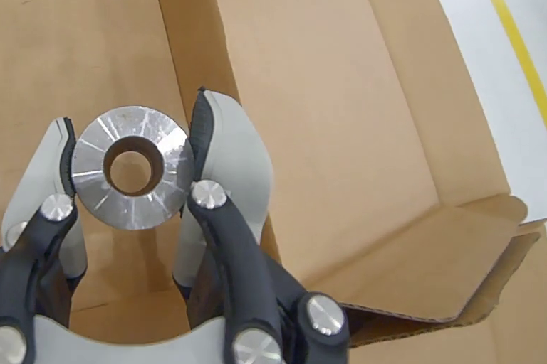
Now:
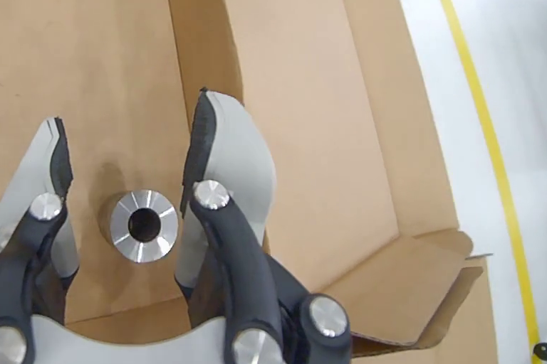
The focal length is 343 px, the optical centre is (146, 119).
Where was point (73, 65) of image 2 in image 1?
[52, 42]
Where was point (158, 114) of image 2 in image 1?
[146, 87]
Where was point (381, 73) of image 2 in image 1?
[401, 27]
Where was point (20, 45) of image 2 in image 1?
out of view
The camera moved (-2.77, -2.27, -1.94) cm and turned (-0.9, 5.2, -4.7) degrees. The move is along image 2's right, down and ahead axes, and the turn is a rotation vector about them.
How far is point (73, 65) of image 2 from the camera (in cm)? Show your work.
Same point in image 1: (52, 42)
Lens distortion: small
With the camera's turn undone = (52, 42) rotated by (0.9, -5.2, 4.7) degrees = (24, 25)
Disparity in x = 24 - 73 = -49 px
Pixels from centre = 24 - 146 = -122 px
Depth = (focal length * move right - pixels from centre * move ahead) / disparity = (343 * (-2.77) - (-122) * (-1.94)) / (-49) = (-950.11 - 236.68) / (-49) = -1186.79 / (-49) = 24.2 cm
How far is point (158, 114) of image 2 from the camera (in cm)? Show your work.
Same point in image 1: (146, 87)
Lens distortion: small
With the camera's turn undone = (146, 87) rotated by (0.9, -5.2, 4.7) degrees = (118, 80)
Disparity in x = 118 - 158 = -40 px
Pixels from centre = 118 - 146 = -28 px
Depth = (focal length * move right - pixels from centre * move ahead) / disparity = (343 * (-2.77) - (-28) * (-1.94)) / (-40) = (-950.11 - 54.32) / (-40) = -1004.43 / (-40) = 25.1 cm
